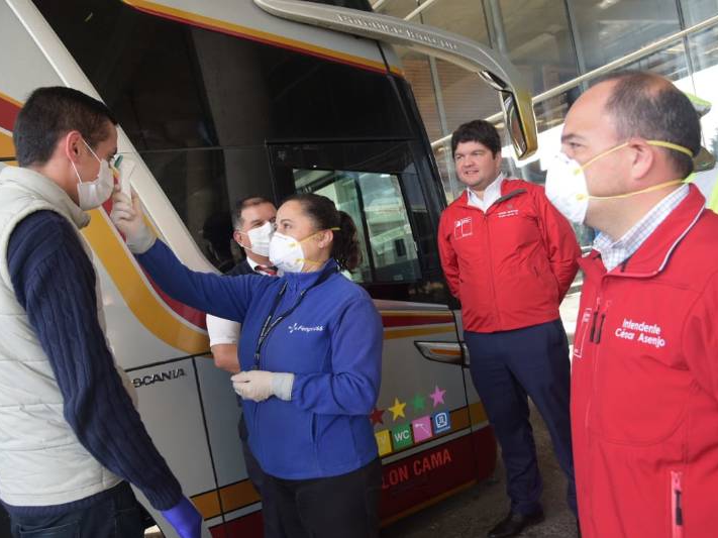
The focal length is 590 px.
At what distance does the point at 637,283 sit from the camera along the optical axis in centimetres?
117

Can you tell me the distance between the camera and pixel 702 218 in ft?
3.73

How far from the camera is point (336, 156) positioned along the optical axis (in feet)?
9.53

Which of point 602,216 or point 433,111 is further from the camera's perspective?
point 433,111

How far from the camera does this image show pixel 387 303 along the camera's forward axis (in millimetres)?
2962

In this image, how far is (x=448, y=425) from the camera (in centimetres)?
317

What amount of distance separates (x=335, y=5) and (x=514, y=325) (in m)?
1.85

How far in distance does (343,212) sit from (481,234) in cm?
73

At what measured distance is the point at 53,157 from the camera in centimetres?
148

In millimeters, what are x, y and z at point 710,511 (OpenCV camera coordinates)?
(630, 434, 1030)

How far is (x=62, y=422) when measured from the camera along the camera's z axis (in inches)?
52.4

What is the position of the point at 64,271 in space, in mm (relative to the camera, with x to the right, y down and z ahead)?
(-632, 4, 1280)

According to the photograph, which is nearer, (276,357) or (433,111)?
(276,357)

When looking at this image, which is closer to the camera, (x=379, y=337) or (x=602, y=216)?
(x=602, y=216)

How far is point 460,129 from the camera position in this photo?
10.3 ft

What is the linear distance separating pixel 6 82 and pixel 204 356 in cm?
123

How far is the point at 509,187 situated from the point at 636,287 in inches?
76.0

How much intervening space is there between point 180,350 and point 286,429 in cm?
67

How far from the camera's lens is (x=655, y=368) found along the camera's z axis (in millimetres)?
1094

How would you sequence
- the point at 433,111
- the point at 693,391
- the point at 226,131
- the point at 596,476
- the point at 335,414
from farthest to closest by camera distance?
the point at 433,111 > the point at 226,131 > the point at 335,414 > the point at 596,476 > the point at 693,391

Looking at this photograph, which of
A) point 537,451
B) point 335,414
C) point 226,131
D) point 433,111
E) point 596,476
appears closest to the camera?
point 596,476

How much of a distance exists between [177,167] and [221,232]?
0.32m

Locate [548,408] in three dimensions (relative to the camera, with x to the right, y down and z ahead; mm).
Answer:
(935, 685, 2853)
